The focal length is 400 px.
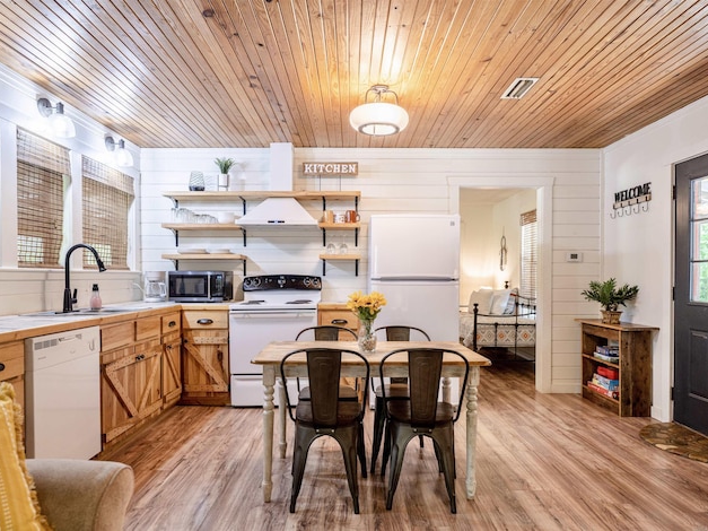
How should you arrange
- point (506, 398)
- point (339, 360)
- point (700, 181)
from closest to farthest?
point (339, 360) → point (700, 181) → point (506, 398)

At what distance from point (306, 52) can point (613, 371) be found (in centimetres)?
370

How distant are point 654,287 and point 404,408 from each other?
106 inches

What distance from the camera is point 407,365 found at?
2164 mm

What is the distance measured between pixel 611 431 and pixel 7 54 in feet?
16.1

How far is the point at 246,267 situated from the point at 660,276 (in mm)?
3858

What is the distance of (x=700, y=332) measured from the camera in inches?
119

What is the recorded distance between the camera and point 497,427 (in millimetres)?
3200

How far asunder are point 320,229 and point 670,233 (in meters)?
3.14

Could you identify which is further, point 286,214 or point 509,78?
point 286,214

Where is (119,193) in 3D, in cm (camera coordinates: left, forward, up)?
(234, 394, 71)

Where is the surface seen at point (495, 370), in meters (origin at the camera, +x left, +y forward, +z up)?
(-1.82, 5.10, -1.35)

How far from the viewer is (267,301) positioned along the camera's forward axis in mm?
4075

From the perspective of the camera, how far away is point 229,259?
4130 mm

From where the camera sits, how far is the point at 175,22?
2048 millimetres

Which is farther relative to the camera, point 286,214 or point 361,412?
point 286,214

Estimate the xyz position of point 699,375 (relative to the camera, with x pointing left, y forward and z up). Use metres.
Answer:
(-2.66, 3.04, -0.85)

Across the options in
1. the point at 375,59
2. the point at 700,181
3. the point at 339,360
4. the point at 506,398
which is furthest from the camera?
the point at 506,398

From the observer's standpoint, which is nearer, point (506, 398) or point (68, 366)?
point (68, 366)

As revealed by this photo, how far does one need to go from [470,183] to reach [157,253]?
3.43m

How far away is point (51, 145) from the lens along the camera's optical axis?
9.63ft

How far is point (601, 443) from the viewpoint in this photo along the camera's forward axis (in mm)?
2894

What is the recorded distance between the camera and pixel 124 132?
3.73 meters
